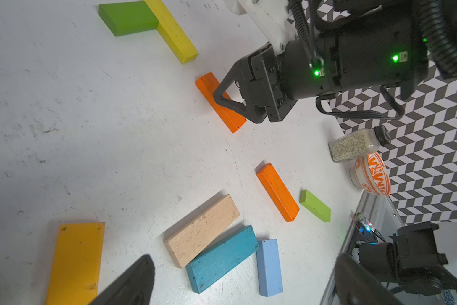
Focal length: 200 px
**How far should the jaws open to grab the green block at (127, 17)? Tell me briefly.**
The green block at (127, 17): about 3.8 cm.

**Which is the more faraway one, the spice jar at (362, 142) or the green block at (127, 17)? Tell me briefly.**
That would be the spice jar.

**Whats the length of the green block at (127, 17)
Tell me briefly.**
Best guess, 6.3 cm.

